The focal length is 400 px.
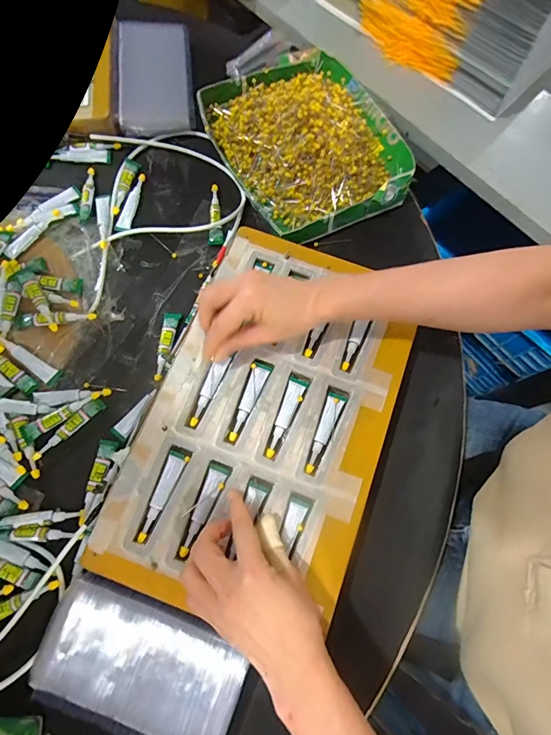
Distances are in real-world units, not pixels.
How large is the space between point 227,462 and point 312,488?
0.08 metres

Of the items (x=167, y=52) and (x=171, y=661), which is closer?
(x=171, y=661)

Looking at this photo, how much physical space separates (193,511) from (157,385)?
0.428 ft

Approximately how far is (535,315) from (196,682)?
42.4cm

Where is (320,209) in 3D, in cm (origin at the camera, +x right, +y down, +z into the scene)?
(5.5, -19.2, 48.5)

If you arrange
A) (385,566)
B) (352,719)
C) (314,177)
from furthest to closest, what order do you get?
(314,177) > (385,566) > (352,719)

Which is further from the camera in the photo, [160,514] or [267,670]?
[160,514]

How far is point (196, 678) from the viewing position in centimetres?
34.7

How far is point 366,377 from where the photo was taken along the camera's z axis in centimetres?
40.2

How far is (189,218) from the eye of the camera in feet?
1.58

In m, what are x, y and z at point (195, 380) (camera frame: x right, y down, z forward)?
(-0.079, 0.013, 0.396)

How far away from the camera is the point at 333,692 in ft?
0.90

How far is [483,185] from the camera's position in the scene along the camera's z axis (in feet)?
1.67

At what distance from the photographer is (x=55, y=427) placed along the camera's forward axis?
40.1cm

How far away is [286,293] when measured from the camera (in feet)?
1.15

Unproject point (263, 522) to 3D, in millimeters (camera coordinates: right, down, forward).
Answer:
(-11, 134, 345)

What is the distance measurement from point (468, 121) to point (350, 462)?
0.49 meters

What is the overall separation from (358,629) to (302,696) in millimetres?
116

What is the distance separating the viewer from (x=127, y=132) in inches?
20.05

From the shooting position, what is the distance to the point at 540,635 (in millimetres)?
211

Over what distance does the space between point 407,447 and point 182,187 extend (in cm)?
42.0

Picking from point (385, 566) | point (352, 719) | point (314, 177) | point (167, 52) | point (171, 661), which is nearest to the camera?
point (352, 719)

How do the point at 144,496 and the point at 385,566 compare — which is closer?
the point at 144,496
